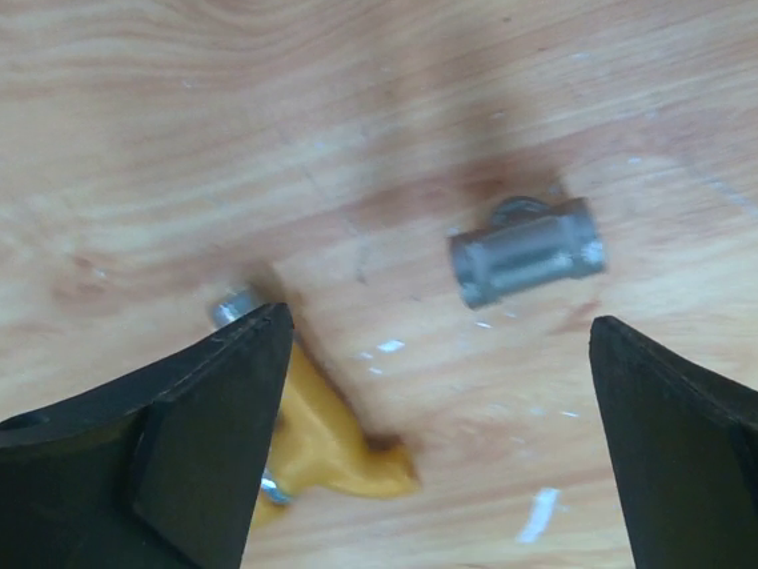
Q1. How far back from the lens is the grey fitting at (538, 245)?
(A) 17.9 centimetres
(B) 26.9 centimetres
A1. A

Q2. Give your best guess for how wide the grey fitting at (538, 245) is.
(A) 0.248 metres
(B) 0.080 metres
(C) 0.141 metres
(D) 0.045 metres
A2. D

